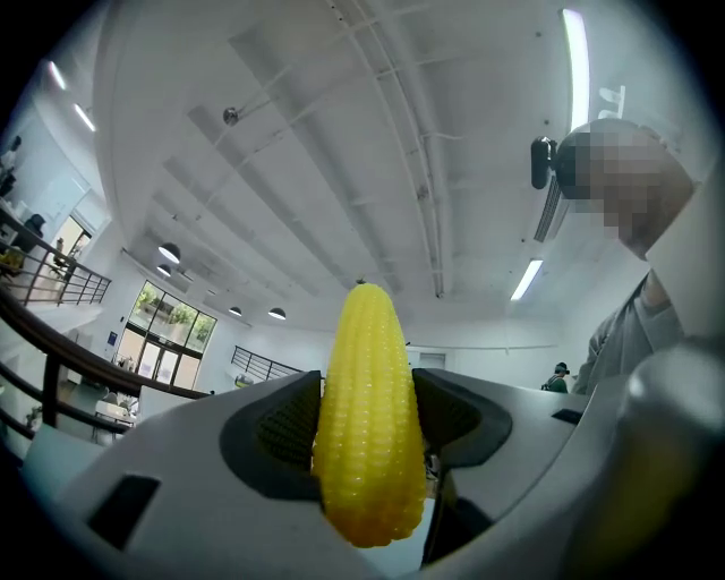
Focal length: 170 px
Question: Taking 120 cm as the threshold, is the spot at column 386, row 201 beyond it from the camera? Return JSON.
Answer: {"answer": true}

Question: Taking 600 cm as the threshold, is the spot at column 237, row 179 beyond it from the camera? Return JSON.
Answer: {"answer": false}

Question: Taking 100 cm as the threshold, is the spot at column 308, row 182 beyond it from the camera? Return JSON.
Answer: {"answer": true}

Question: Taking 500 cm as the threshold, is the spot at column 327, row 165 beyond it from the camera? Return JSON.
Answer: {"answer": false}

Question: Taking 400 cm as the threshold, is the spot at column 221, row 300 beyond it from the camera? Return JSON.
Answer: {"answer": true}

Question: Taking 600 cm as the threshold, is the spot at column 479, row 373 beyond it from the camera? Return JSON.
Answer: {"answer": false}

